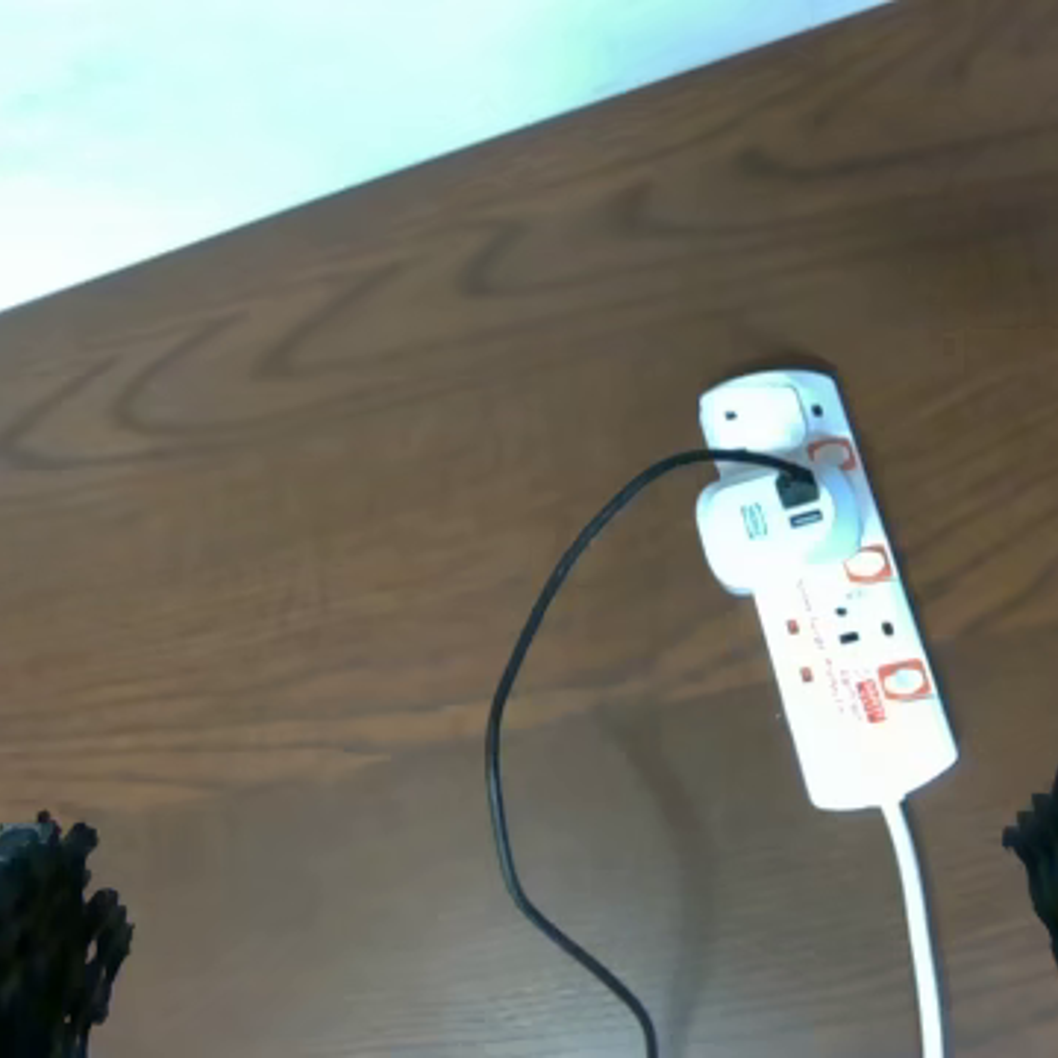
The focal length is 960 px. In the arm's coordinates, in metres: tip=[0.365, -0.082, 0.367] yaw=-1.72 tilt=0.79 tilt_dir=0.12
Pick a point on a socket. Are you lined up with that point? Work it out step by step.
Socket: at (841, 636)
Spot straight below the gripper: (737, 851)
Error right in the picture ≈ 0.054 m
Error up in the picture ≈ 0.092 m
Picture right, in the arm's axes = (cos(yaw), sin(yaw)) = (cos(-1.72), sin(-1.72)) = (-0.149, -0.989)
Picture up, in the arm's axes = (-sin(yaw), cos(yaw)) = (0.989, -0.149)
Move = error right × picture right + error up × picture up = 0.054 × (-0.149, -0.989) + 0.092 × (0.989, -0.149) = (0.083, -0.067) m
Goal = tip + move = (0.365, -0.082) + (0.083, -0.067) = (0.448, -0.149) m
Length of the move = √(0.083² + (-0.067)²) = 0.107 m
Lined up (within 0.02 m)? 0.107 ≥ 0.02, so no
